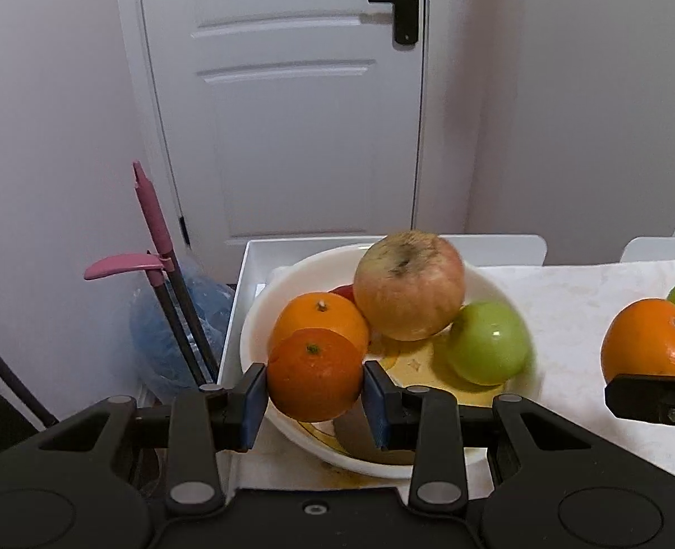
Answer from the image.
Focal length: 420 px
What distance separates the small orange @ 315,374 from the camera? Approximately 13.0cm.
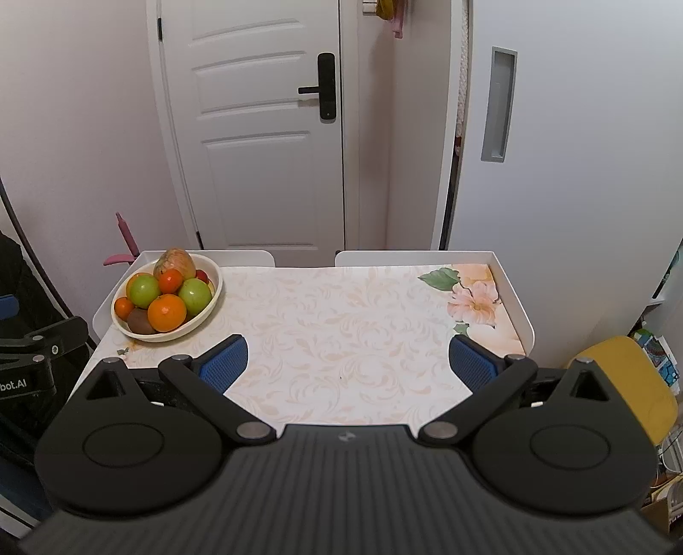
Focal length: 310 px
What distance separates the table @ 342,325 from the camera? Approximately 43.9cm.
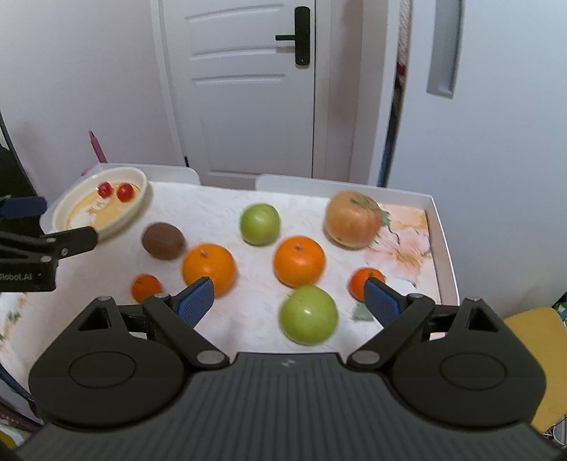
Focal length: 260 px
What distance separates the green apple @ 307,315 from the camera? Approximately 21.6cm.
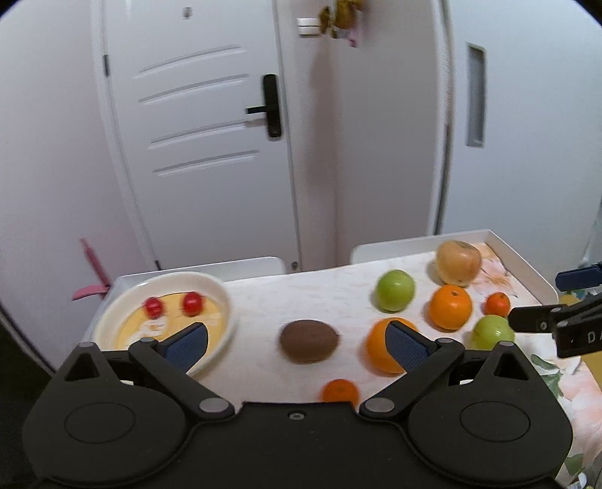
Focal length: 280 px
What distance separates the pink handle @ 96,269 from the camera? Approximately 47.6cm.
